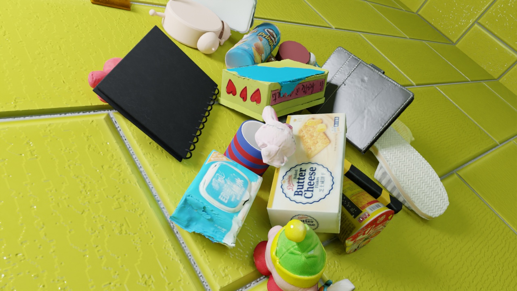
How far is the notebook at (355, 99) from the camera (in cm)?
81.3
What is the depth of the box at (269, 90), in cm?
75.8
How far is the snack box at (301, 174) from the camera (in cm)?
59.8
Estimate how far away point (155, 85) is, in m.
0.61
